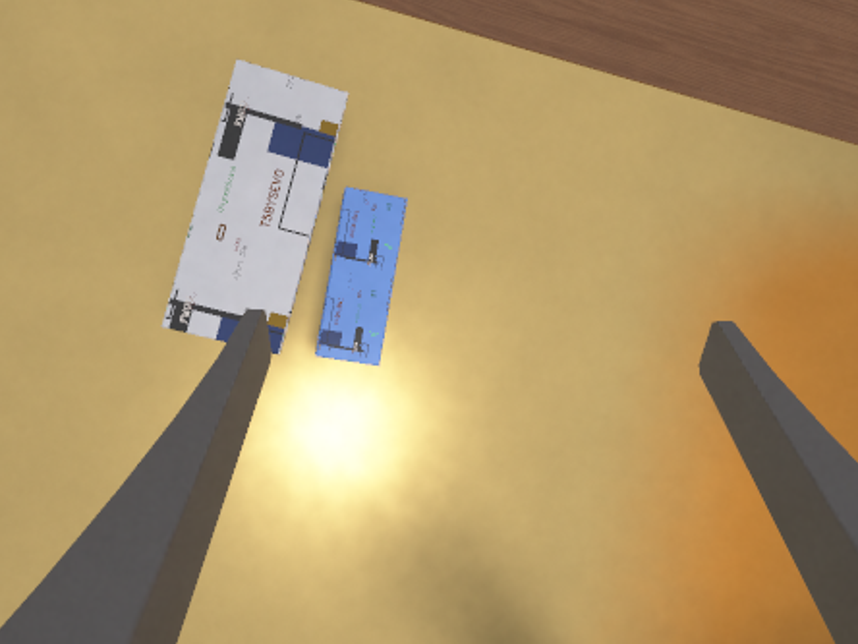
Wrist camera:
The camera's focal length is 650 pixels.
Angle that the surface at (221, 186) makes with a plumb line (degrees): 90 deg
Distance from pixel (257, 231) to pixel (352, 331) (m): 0.085 m
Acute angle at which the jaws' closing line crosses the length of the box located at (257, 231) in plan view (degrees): 77 deg
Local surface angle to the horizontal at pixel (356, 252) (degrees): 0 deg
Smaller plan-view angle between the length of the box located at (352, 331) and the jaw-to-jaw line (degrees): 82 deg
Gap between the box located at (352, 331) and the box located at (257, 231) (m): 0.013 m
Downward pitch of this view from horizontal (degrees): 79 deg
